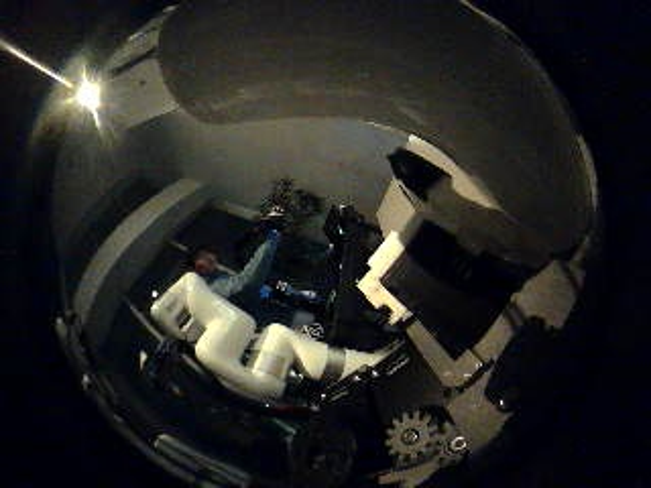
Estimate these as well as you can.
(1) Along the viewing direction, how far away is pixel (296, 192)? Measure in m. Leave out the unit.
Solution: 2.15
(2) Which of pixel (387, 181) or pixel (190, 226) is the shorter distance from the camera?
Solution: pixel (387, 181)
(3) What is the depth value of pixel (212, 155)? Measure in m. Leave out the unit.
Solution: 1.98
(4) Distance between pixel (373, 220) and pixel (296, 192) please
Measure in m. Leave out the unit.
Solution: 1.20
